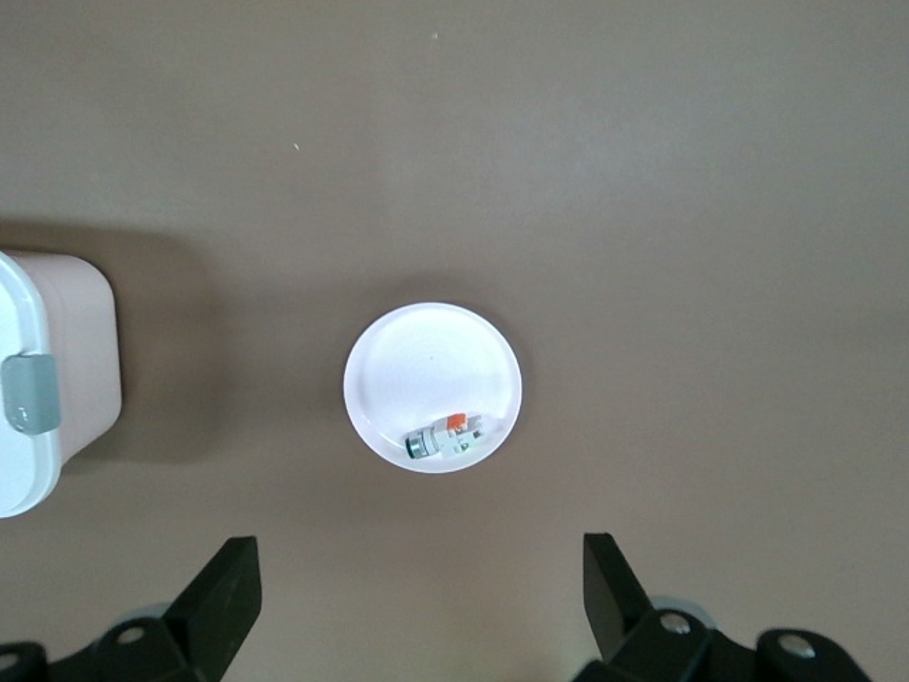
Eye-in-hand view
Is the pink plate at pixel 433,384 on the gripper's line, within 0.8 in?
No

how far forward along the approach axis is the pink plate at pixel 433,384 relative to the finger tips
Approximately 414 mm

